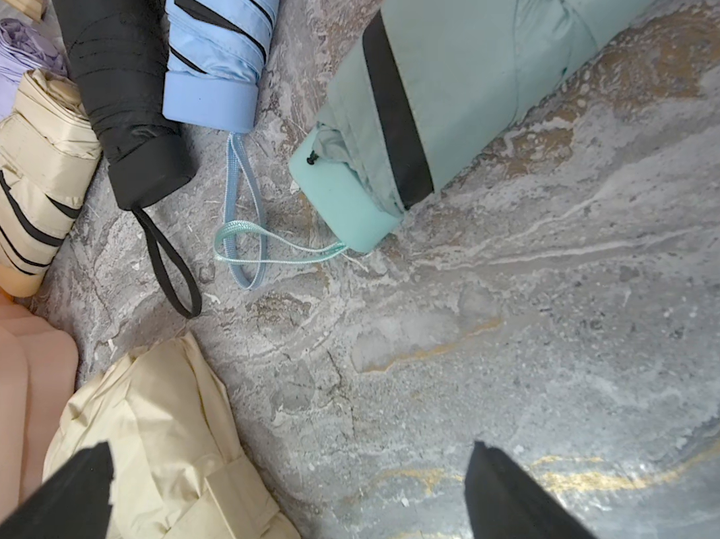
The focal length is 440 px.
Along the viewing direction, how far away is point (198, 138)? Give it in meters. 0.243 meters
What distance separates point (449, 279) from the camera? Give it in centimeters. 19.4 centimeters
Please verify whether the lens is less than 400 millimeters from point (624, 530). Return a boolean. true
